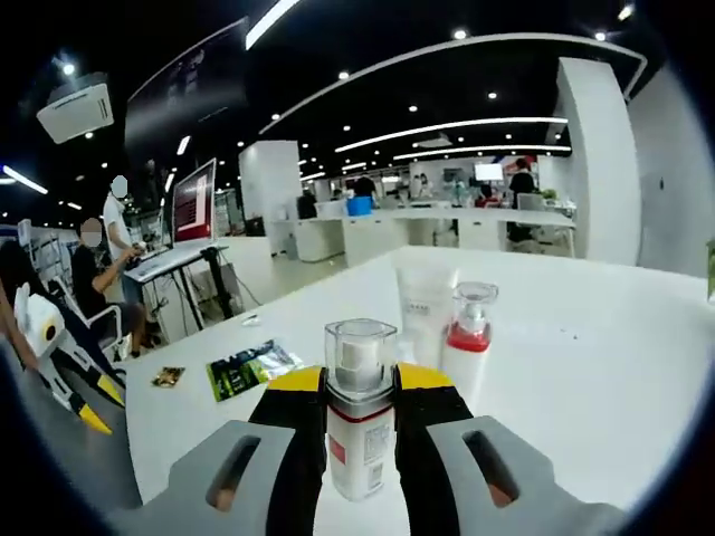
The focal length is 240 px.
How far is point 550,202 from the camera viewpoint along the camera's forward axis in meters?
3.238

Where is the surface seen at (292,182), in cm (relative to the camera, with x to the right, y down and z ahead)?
(-140.3, -169.2, 458.9)

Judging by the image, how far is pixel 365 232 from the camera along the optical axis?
2.971 meters

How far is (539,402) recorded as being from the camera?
0.641ft

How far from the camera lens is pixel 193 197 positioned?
579 millimetres

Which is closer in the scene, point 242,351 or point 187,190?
point 242,351

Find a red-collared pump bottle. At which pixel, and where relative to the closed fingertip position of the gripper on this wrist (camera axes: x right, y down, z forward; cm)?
[468,335], offset (7.7, 0.3, 4.3)

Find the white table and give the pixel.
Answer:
(581, 370)

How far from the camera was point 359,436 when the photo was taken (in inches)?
3.28

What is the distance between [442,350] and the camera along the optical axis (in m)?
0.188

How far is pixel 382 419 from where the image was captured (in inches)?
3.47

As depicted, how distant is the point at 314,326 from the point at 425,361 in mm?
326

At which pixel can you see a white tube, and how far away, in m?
(423, 314), 0.197 m

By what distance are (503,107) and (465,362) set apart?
486.4 cm

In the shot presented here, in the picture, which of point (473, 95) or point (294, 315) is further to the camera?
point (473, 95)

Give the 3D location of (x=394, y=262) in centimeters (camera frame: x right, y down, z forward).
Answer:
(13.0, -0.3, 86.5)

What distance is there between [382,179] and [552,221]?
423.1 cm

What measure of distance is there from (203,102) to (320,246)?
3.490 m

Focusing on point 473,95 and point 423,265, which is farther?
point 473,95

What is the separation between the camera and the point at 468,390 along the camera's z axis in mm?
176
